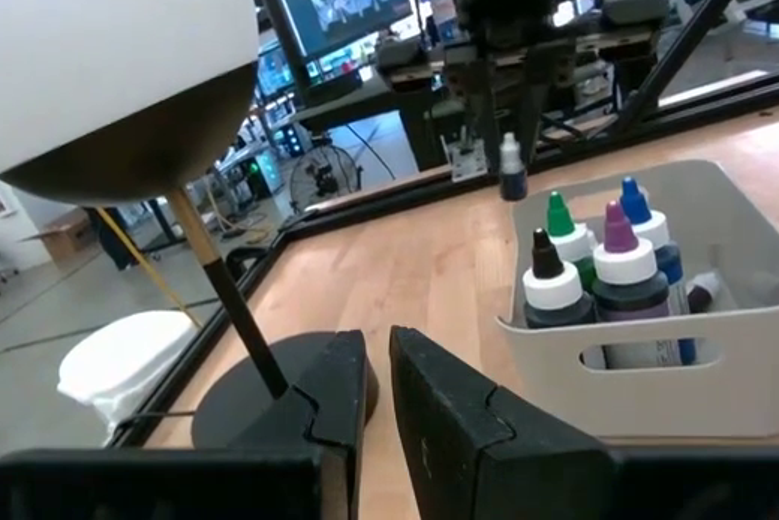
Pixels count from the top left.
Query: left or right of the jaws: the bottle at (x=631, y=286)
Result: right
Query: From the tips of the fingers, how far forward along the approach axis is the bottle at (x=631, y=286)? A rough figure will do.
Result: 0.12 metres
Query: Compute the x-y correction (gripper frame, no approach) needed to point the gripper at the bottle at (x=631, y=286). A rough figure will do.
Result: 0.14 metres to the right; 0.04 metres down
